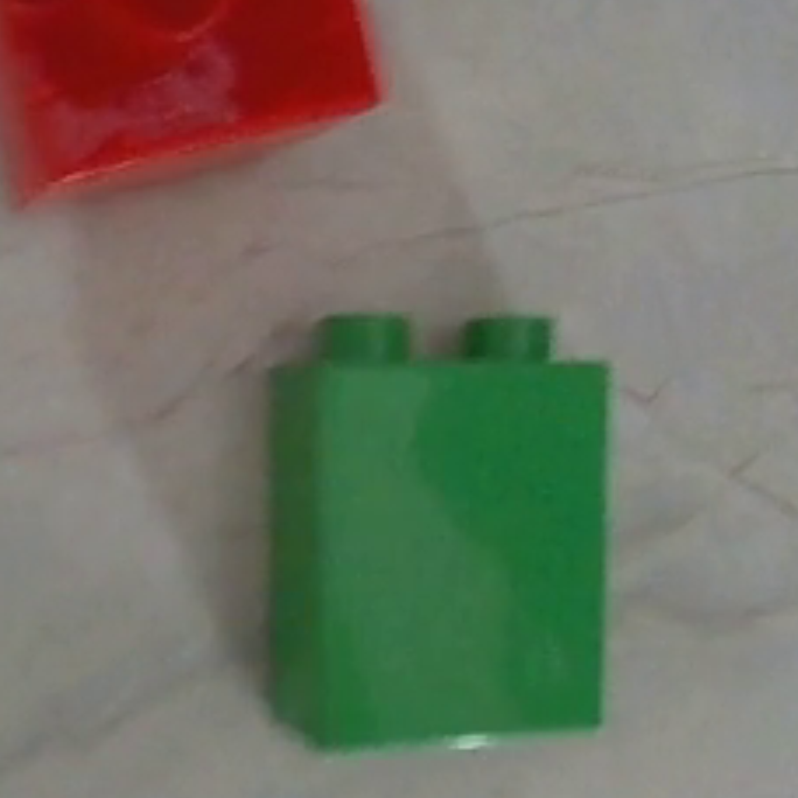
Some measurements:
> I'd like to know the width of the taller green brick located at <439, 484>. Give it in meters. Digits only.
0.033
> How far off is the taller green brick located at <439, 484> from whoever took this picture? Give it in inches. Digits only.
5.3
